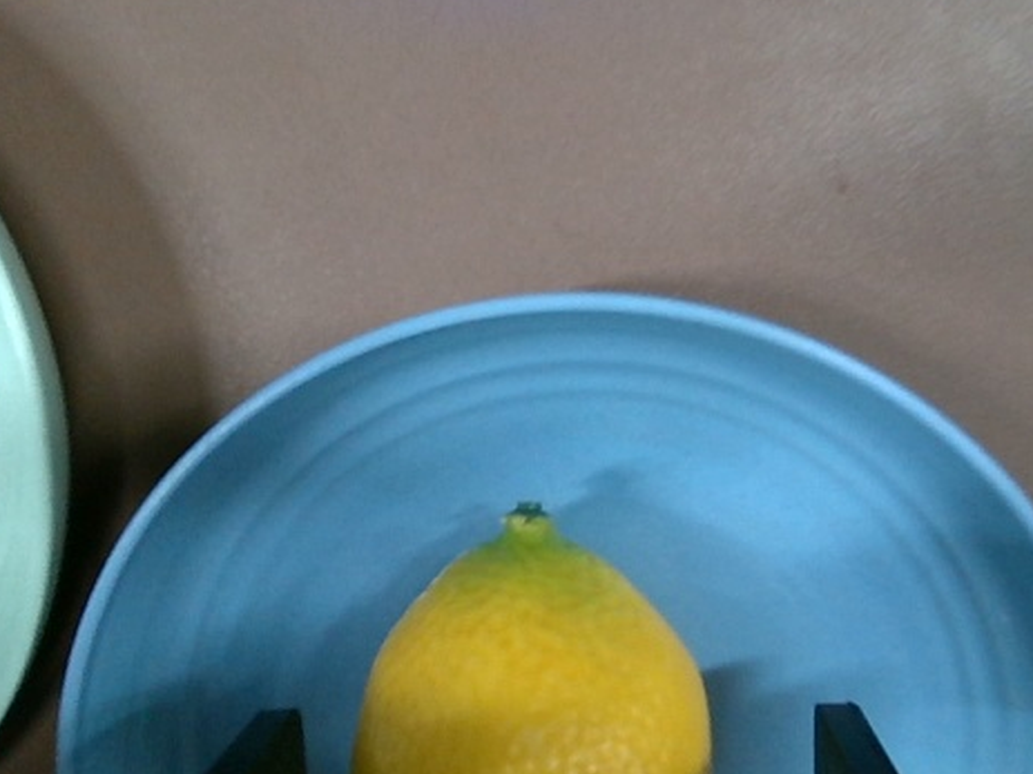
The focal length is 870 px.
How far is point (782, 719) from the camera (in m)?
0.17
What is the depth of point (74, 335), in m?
0.17
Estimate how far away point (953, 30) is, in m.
0.16
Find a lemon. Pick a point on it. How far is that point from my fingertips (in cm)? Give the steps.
Where the fingertips would meet: pixel (562, 717), depth ≈ 16.4 cm
Lemon: pixel (532, 746), depth ≈ 11.9 cm
Forward = object depth - fingertip depth = 11.9 - 16.4 = -4.5 cm
Right of the fingertips ≈ -0.1 cm
Down from the fingertips ≈ -1.2 cm
Straight-line distance = √(forward² + right² + down²) = √((-4.5)² + (-0.1)² + (-1.2)²) = 4.7 cm
